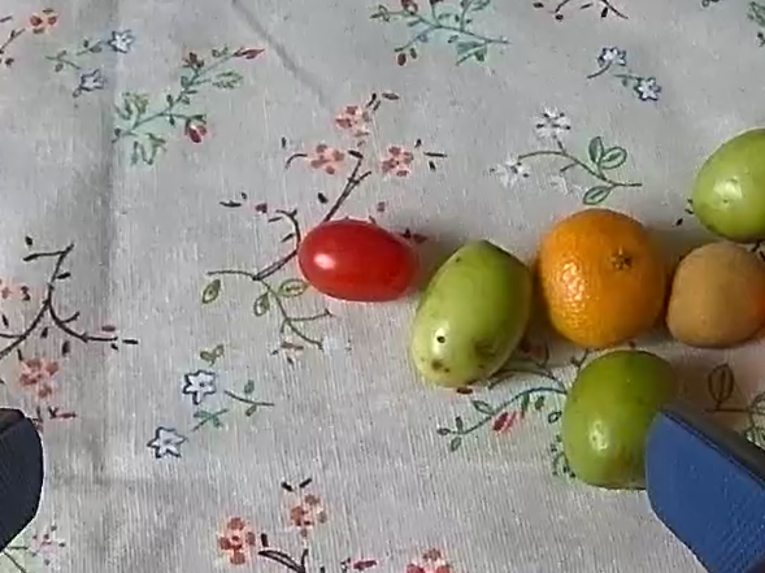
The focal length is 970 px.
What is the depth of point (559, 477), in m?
0.22
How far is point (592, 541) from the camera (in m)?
0.21
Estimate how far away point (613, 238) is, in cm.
22.7
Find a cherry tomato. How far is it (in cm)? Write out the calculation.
Position in the image: (347, 257)
Edge pixels: (298, 257), (413, 264)
Span in pixels = √((413 - 298)² + (264 - 257)²) = 115 px
True span ≈ 2.9 cm
Depth = focal length · true span / span in pixels = 970 · 2.9 / 115 = 24.5 cm
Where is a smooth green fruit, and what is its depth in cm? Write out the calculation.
Position in the image: (470, 316)
Edge pixels: (428, 384), (509, 255)
Span in pixels = √((509 - 428)² + (384 - 255)²) = 152 px
True span ≈ 3.6 cm
Depth = focal length · true span / span in pixels = 970 · 3.6 / 152 = 23.0 cm
